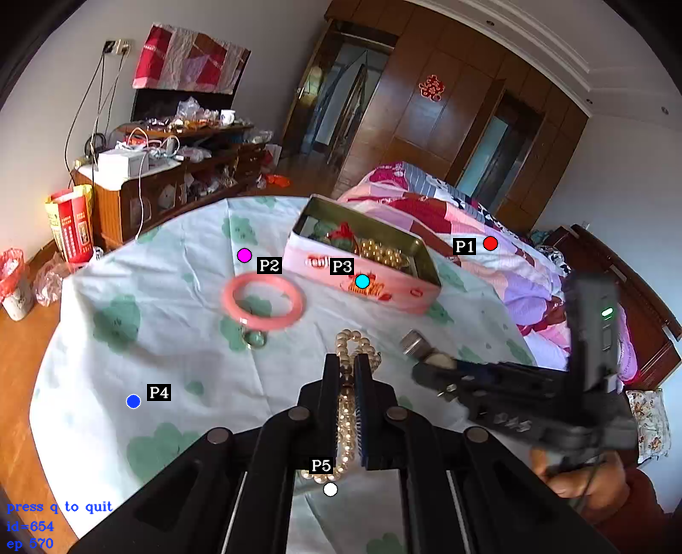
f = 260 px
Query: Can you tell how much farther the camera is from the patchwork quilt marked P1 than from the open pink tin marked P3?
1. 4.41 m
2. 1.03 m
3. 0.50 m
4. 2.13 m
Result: 3
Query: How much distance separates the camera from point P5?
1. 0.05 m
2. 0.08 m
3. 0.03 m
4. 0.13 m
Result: 4
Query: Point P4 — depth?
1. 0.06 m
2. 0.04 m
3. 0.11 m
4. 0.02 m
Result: 3
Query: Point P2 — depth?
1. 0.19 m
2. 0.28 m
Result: 2
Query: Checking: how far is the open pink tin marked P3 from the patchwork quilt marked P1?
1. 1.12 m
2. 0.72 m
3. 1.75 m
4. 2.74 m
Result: 2
